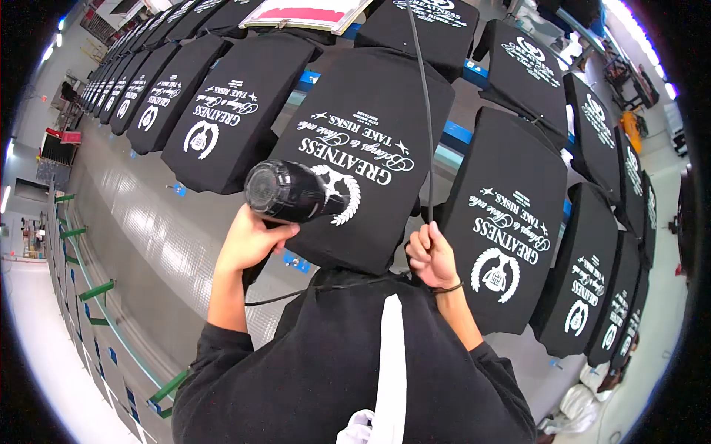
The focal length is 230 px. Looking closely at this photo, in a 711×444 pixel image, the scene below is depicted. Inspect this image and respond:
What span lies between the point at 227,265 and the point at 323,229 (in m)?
0.30

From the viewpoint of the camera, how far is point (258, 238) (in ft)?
0.97

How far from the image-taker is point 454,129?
62.7cm

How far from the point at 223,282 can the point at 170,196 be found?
194.3cm

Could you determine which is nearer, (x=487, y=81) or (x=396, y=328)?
(x=396, y=328)

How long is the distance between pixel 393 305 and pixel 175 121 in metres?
1.00

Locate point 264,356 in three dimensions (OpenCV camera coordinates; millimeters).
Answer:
(-97, 154, 217)

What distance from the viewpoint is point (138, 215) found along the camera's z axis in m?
1.62

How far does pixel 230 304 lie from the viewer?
289 mm

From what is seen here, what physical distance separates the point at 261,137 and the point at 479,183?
0.67m

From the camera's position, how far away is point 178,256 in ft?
5.02

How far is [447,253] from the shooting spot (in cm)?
37.1

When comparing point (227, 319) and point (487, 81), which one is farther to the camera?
point (487, 81)

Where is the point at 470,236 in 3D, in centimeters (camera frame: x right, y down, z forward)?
(31.6, 3.6, 53.2)

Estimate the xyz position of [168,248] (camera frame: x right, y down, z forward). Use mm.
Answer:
(-1604, 232, 1548)

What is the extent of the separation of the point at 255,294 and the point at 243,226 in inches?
50.40

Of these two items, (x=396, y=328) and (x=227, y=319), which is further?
(x=227, y=319)

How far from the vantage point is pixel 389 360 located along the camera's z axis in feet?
0.62

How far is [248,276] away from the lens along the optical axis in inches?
13.19

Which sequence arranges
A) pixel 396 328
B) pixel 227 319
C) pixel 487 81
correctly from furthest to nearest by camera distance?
pixel 487 81 > pixel 227 319 > pixel 396 328

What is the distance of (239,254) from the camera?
0.939 ft

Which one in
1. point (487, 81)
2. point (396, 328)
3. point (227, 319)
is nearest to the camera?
point (396, 328)

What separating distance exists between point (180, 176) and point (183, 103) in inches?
14.00
